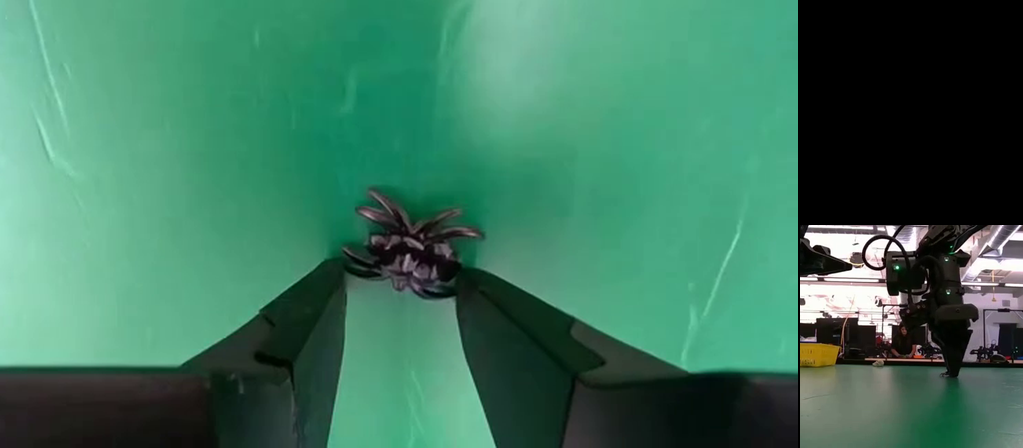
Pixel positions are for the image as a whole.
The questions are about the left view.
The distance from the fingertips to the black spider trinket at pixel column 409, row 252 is 12 mm.
